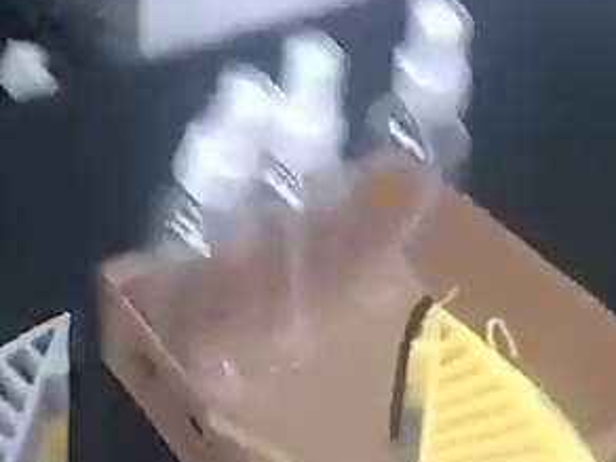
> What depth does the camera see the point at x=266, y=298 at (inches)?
16.4 inches
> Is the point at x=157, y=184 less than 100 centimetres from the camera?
yep
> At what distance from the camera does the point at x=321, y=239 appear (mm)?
417 millimetres
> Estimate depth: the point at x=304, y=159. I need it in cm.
37.9 centimetres
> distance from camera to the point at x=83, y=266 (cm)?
42.2 centimetres
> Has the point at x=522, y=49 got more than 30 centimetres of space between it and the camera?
yep
